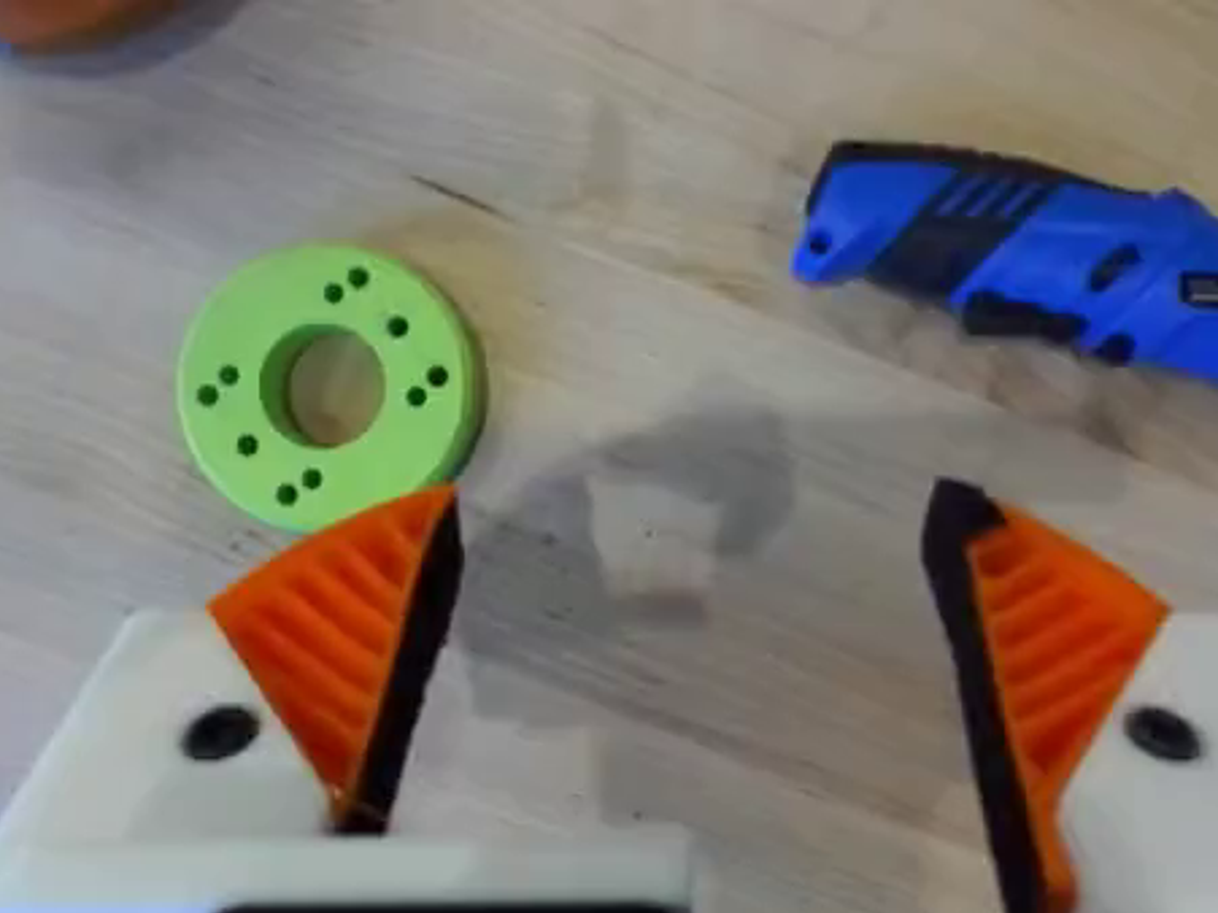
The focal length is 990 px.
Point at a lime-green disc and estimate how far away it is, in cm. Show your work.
Pixel: (314, 293)
Edge pixels: (183, 432), (464, 326)
Apparent size = sqrt((464 - 183)^2 + (432 - 326)^2) = 300 px
True size ≈ 9.0 cm
Distance = focal length * true size / apparent size = 990 * 9.0 / 300 = 29.7 cm
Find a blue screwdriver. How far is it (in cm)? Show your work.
Pixel: (1100, 268)
Edge pixels: (1149, 363), (1184, 194)
Apparent size = sqrt((1184 - 1149)^2 + (363 - 194)^2) = 173 px
True size ≈ 4.9 cm
Distance = focal length * true size / apparent size = 990 * 4.9 / 173 = 28.0 cm
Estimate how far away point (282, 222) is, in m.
0.317
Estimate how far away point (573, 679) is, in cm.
31.6
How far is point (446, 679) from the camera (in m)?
0.315
